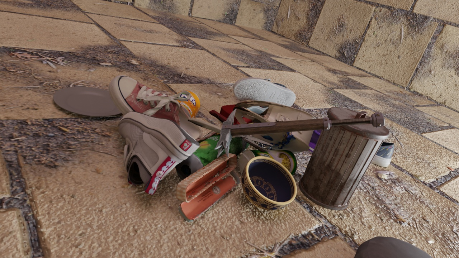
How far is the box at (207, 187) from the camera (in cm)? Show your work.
Edges: (177, 198), (236, 160)
True size across the view: about 13.3 cm
Apparent size = sqrt((236 - 177)^2 + (198 - 160)^2) = 70 px
Focal length: about 330 px
Distance = focal length * true size / apparent size = 330 * 13.3 / 70 = 62.7 cm
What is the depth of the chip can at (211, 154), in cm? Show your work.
Edges: (175, 167), (241, 137)
True size across the view: about 16.2 cm
Apparent size = sqrt((241 - 175)^2 + (167 - 137)^2) = 72 px
Distance = focal length * true size / apparent size = 330 * 16.2 / 72 = 74.2 cm
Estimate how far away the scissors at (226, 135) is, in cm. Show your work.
Edges: (188, 119), (275, 125)
True size across the view: about 19.7 cm
Apparent size = sqrt((275 - 188)^2 + (125 - 119)^2) = 87 px
Distance = focal length * true size / apparent size = 330 * 19.7 / 87 = 74.7 cm
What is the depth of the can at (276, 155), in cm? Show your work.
Edges: (238, 161), (296, 163)
True size across the view: about 13.4 cm
Apparent size = sqrt((296 - 238)^2 + (163 - 161)^2) = 58 px
Distance = focal length * true size / apparent size = 330 * 13.4 / 58 = 76.2 cm
